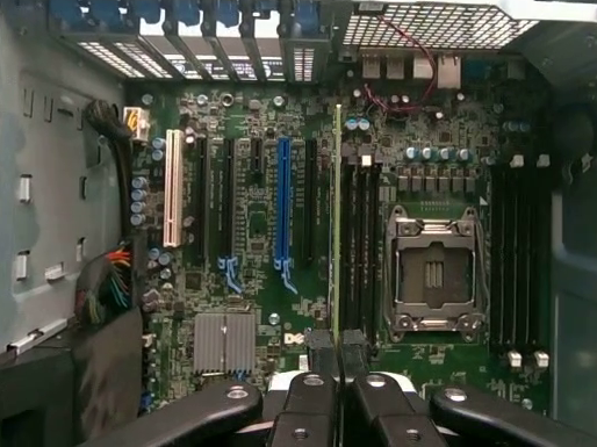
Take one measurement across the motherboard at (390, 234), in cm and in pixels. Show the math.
Physical size ≈ 30.4 cm
Endpoints: (148, 233), (545, 235)
Apparent size = √((545 - 148)² + (235 - 233)²) = 397 px
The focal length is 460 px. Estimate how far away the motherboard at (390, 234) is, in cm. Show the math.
Distance from the camera = focal length × physical size / apparent size = 460 × 30.4 / 397 = 35.2 cm
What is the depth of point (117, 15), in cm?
23.6
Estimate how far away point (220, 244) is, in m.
0.345
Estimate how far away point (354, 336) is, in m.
0.136
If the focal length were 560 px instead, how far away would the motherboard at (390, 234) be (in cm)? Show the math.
Distance from the camera = focal length × physical size / apparent size = 560 × 30.4 / 397 = 42.9 cm
